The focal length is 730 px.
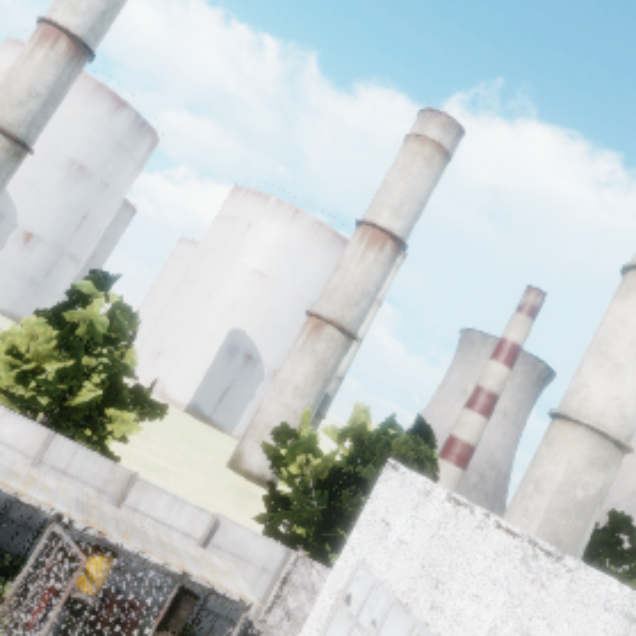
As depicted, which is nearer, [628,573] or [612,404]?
[612,404]

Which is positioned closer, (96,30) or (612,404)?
(612,404)

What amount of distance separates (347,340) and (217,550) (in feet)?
161

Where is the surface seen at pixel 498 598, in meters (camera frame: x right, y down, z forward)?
(3.56, 5.49, 14.58)

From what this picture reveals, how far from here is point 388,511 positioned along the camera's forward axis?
2048cm

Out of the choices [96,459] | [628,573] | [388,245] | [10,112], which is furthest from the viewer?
[388,245]

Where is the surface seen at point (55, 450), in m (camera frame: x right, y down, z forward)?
(-8.12, 4.05, 23.04)

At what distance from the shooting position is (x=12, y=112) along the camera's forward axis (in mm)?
64832

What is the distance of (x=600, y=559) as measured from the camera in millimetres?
29883

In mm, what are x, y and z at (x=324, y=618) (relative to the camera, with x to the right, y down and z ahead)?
(215, 8282, 20618)

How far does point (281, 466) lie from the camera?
30.0 meters

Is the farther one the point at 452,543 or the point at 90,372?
the point at 90,372

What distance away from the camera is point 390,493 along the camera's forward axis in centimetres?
2091

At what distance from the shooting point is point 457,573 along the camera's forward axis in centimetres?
1620

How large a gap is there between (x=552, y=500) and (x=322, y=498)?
8.58 metres

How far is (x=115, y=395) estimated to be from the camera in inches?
938

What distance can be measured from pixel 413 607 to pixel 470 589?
207 centimetres

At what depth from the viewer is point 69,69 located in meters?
66.9

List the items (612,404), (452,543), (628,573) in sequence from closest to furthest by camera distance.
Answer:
(452,543) < (612,404) < (628,573)

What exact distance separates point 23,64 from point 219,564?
58.0m

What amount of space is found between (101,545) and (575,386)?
1672 cm

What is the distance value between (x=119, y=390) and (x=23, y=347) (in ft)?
12.3

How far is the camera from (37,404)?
23888 millimetres
